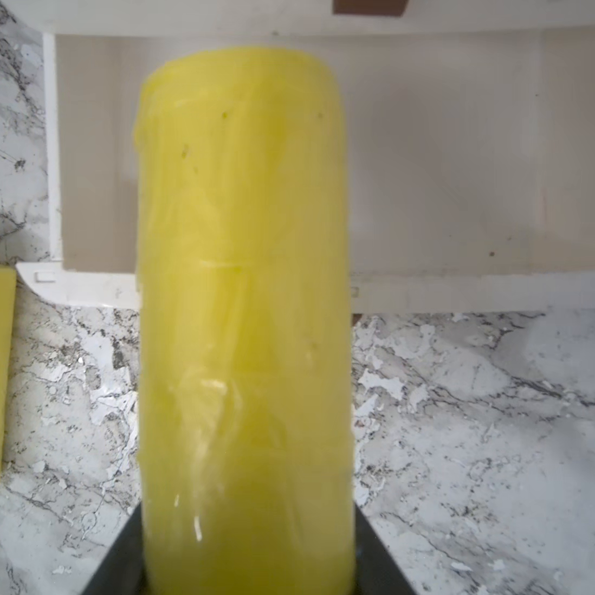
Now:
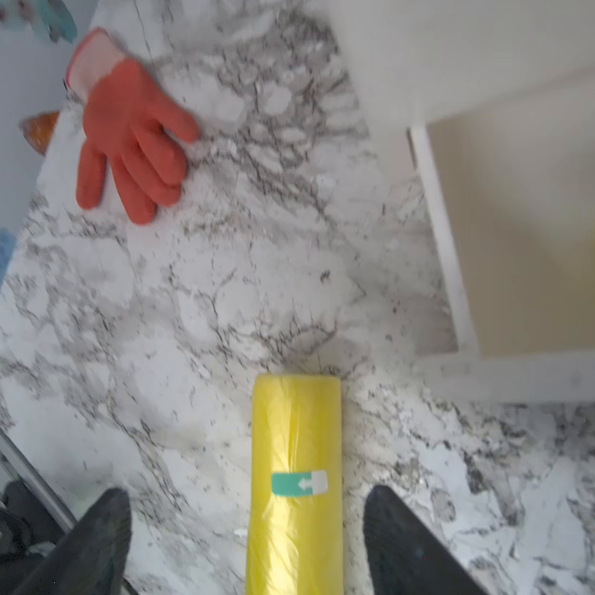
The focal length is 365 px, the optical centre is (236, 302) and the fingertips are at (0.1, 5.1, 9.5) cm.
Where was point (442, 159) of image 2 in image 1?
[68, 76]
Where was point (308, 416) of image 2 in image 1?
out of view
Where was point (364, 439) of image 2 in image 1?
[40, 325]
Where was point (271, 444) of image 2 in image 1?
out of view
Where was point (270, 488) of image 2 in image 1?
out of view
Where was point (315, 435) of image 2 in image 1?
out of view
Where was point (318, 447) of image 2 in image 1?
out of view
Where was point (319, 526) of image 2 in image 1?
out of view
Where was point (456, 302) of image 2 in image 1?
[53, 219]
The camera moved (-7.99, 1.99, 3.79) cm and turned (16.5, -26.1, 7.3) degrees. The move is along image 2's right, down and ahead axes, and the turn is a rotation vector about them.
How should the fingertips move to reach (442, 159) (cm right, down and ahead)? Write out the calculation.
Same point in image 1: (68, 76)
Lens distortion: small
Corrected for the turn = (68, 76) rotated by (-16.5, 26.1, -7.3) degrees = (237, 226)
Parallax in x = 237 − 442 = -205 px
Pixels from centre = 237 − 236 = 1 px
Depth = (focal length × move right − pixels from centre × move ahead) ÷ parallax = (365 × (-7.99) − 1 × 3.79) ÷ (-205) = (-2916.35 − 3.79) ÷ (-205) = -2920.14 ÷ (-205) = 14.2 cm
Right of the camera ≈ 8.0 cm
Down from the camera ≈ -5.2 cm
Offset = (right, down, depth) − fingertips = (8.0, -5.2, 14.2) − (0.1, 5.1, 9.5) = (7.9, -10.3, 4.7) cm
Is that point where the fingertips would close? no
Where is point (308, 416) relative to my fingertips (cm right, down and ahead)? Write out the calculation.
Same point in image 1: out of view, so can't triangulate
Depth ≈ 18.3 cm
Right of the camera ≈ 3.6 cm
Down from the camera ≈ 5.4 cm
Offset = (right, down, depth) − fingertips = (3.6, 5.4, 18.3) − (0.1, 5.1, 9.5) = (3.5, 0.3, 8.8) cm
Is that point where the fingertips would close? no
